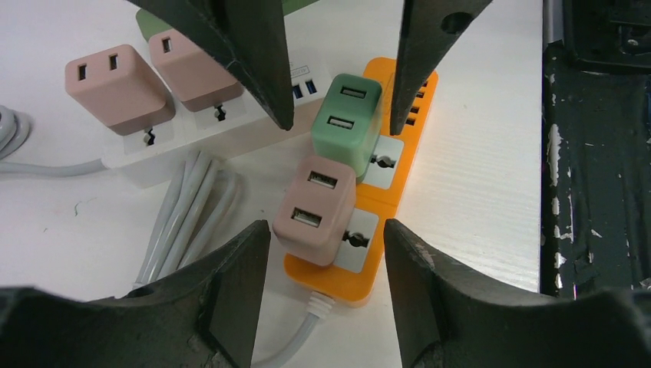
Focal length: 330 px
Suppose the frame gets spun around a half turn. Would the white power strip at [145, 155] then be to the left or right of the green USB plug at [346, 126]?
right
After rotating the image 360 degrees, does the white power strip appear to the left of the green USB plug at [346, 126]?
yes
